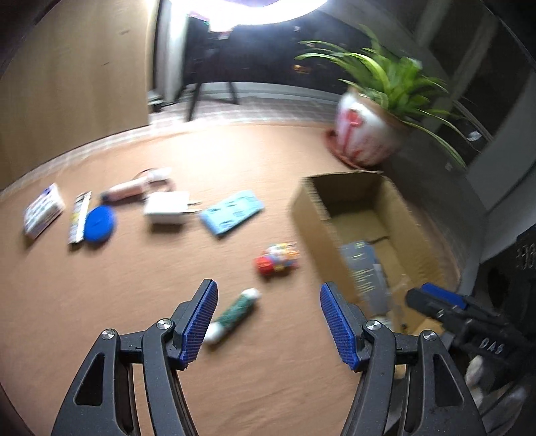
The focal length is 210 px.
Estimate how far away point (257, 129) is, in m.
0.384
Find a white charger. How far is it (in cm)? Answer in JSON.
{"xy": [164, 208], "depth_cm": 21.7}
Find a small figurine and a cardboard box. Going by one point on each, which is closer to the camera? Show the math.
Small figurine: pixel (278, 258), depth ~ 22.9 cm
Cardboard box: pixel (337, 209), depth ~ 30.9 cm
Comparison: 22.9 < 30.9
Answer: small figurine
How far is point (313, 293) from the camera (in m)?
0.234
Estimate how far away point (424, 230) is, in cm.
37.1
